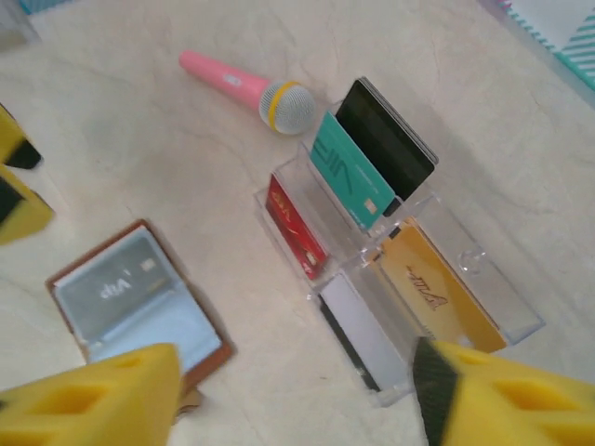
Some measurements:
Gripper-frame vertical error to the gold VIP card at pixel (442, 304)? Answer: The gripper should go 2.9 inches down.
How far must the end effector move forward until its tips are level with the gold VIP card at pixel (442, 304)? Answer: 4.5 inches along the approach axis.
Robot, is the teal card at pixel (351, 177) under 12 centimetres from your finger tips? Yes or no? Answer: no
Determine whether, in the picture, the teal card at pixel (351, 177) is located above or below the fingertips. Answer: The teal card at pixel (351, 177) appears above the fingertips in the picture.
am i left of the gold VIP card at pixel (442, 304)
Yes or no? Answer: yes
